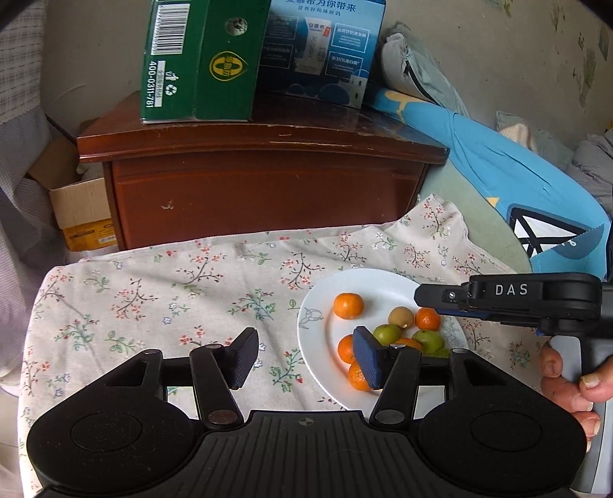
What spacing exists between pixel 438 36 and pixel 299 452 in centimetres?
98.5

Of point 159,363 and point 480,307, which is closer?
point 159,363

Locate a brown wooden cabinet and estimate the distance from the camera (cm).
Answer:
(268, 180), 32.6 cm

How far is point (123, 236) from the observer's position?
30.0 centimetres

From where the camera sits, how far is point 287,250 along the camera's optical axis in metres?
0.364

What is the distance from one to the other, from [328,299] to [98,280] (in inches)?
10.83

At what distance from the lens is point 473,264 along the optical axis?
0.355m

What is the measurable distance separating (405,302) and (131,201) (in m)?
0.350

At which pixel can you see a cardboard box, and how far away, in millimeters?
(81,215), 347 millimeters

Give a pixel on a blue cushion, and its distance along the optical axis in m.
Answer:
[510,172], 0.293 m

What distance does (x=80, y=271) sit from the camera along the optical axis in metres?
0.266

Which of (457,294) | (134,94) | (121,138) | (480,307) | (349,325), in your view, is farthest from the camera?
(134,94)

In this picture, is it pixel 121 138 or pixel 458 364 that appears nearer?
pixel 458 364

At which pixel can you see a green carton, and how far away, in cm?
(199, 61), 19.8 cm

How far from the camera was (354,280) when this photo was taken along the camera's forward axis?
34.6 cm

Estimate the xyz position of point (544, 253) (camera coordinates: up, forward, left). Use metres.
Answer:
(0.013, 0.261, -0.291)

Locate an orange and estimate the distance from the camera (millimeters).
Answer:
[348, 305], 298 millimeters

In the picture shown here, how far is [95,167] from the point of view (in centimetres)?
43.7

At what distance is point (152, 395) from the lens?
0.062m

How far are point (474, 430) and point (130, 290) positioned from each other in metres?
0.331

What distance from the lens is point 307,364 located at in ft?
0.803

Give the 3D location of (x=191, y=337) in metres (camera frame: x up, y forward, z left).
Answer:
(-0.072, 0.257, 0.114)

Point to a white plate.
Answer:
(377, 282)
